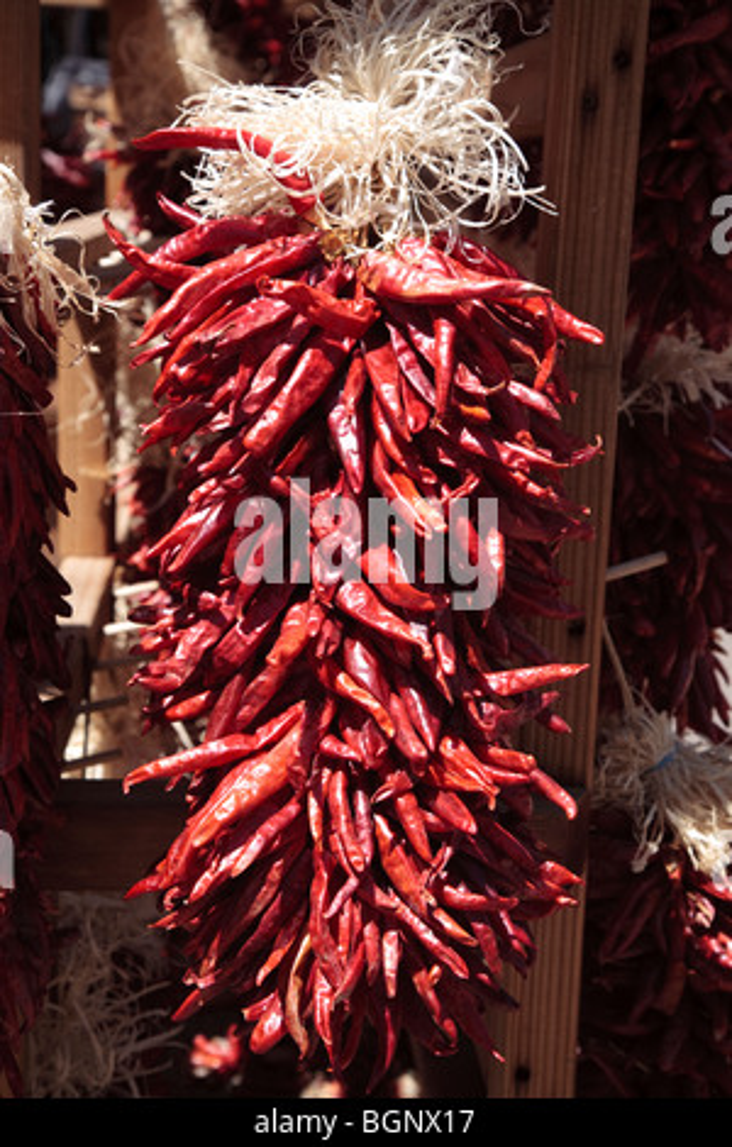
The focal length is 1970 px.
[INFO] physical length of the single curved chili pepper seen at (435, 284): 95 millimeters
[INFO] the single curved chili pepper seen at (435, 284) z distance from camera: 980 millimeters
